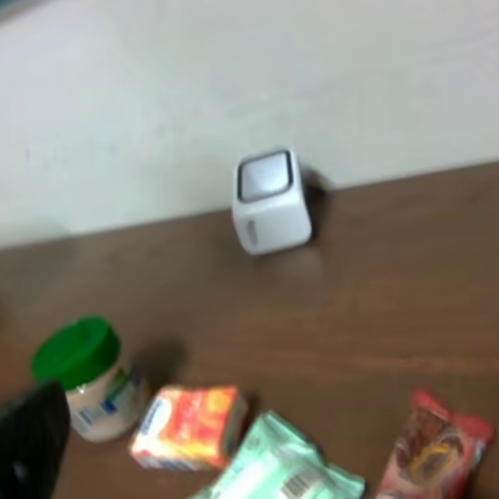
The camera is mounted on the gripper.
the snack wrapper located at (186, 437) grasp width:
7.4 centimeters
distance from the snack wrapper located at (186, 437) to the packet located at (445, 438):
16.9 centimeters
